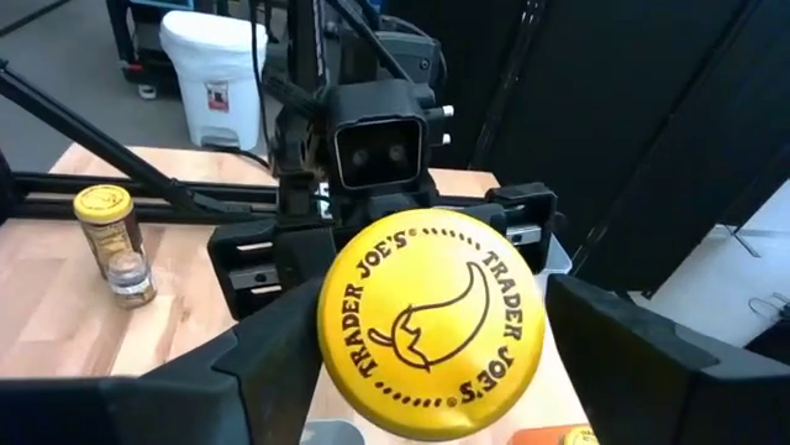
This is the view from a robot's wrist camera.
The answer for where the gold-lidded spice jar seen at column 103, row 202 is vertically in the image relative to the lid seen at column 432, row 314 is up.
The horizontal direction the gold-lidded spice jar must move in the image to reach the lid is right.
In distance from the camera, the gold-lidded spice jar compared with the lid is farther.
